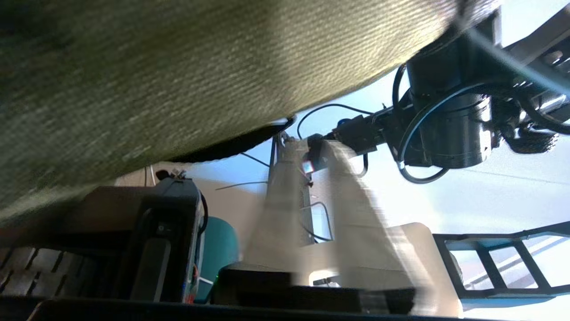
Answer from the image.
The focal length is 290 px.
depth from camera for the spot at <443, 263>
404 millimetres
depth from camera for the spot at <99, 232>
407 millimetres
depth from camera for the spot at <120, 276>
339 millimetres
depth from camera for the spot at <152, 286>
334 millimetres
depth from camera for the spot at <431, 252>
410 millimetres
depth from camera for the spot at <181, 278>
354 millimetres
